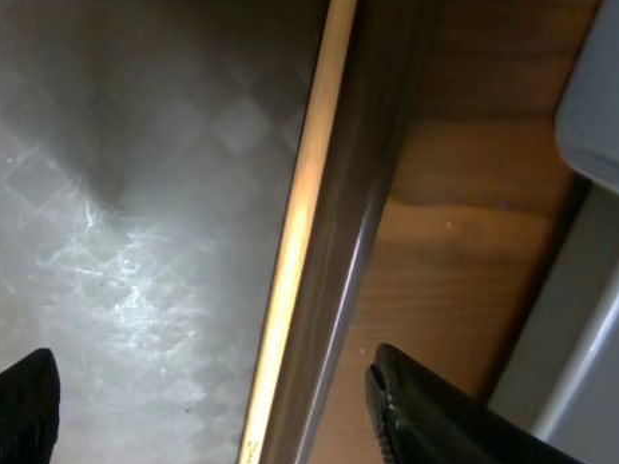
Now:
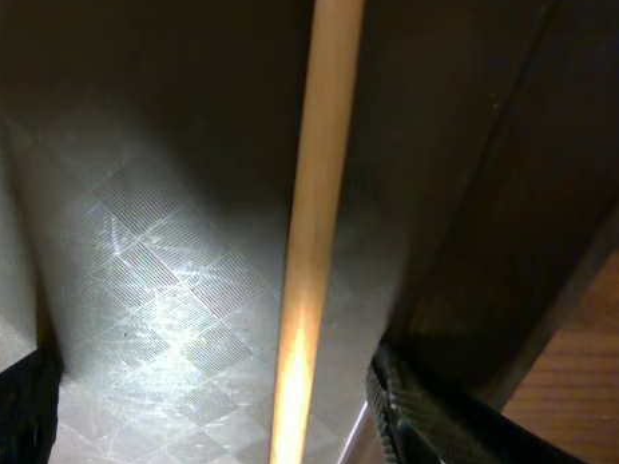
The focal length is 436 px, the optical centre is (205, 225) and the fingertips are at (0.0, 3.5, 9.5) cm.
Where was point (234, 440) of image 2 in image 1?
[189, 363]
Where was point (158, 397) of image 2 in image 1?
[129, 331]
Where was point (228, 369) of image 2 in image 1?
[176, 306]
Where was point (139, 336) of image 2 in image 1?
[111, 284]
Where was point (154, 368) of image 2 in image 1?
[124, 308]
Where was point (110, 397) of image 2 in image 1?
[94, 334]
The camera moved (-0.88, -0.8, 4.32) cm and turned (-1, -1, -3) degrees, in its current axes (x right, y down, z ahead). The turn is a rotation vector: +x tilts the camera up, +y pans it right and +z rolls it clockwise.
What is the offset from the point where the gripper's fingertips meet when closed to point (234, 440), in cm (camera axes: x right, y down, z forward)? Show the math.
In image 1: (189, 363)
Lens distortion: small
Without the rotation = (189, 363) rotated by (1, 1, 3) degrees = (190, 354)
Disparity in y = 354 - 440 = -86 px
Pixels from centre = 354 - 225 = 129 px
Depth = (focal length * move down - pixels from centre * move ahead) / disparity = (436 * (-0.8) - 129 * 4.32) / (-86) = (-348.8 - 557.28) / (-86) = -906.08 / (-86) = 10.5 cm
Right of the camera = (x - centre x) * depth / focal length = (234 - 205) * 10.5 / 436 = 0.7 cm
Down from the camera = (y - centre y) * depth / focal length = (440 - 225) * 10.5 / 436 = 5.2 cm
Offset = (right, down, depth) - fingertips = (0.7, 5.2, 10.5) - (0.0, 3.5, 9.5) = (0.7, 1.7, 1.0) cm
Is that point where the fingertips would close? no
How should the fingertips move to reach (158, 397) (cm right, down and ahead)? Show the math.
In image 1: (129, 331)
Lens distortion: small
Without the rotation = (129, 331) rotated by (1, 1, 3) degrees = (132, 319)
Disparity in y = 319 - 397 = -78 px
Pixels from centre = 319 - 225 = 94 px
Depth = (focal length * move down - pixels from centre * move ahead) / disparity = (436 * (-0.8) - 94 * 4.32) / (-78) = (-348.8 - 406.08) / (-78) = -754.88 / (-78) = 9.7 cm
Right of the camera = (x - centre x) * depth / focal length = (158 - 205) * 9.7 / 436 = -1.0 cm
Down from the camera = (y - centre y) * depth / focal length = (397 - 225) * 9.7 / 436 = 3.8 cm
Offset = (right, down, depth) - fingertips = (-1.0, 3.8, 9.7) - (0.0, 3.5, 9.5) = (-1.0, 0.3, 0.2) cm
Is that point where the fingertips would close? yes
